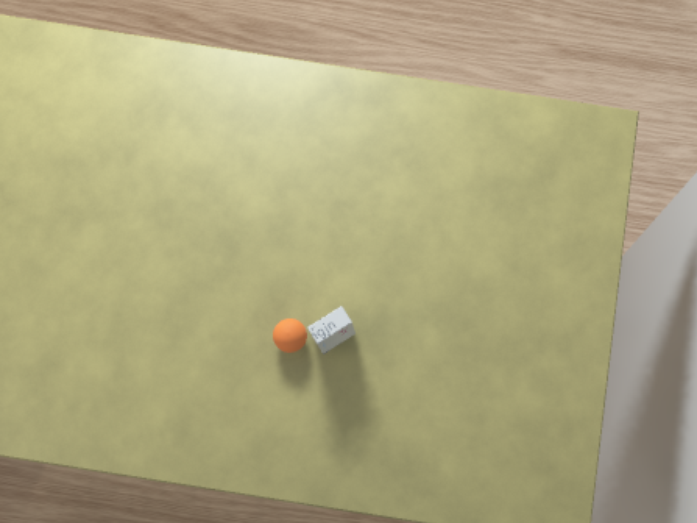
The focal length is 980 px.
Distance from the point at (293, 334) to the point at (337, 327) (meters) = 0.066
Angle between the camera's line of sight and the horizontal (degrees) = 76
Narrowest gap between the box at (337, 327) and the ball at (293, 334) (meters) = 0.006
